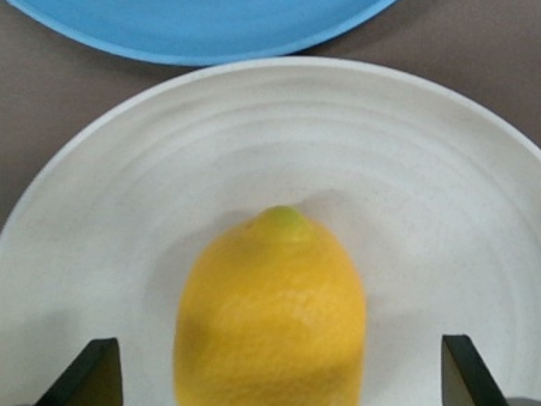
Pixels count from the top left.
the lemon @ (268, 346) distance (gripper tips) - 0.9 cm
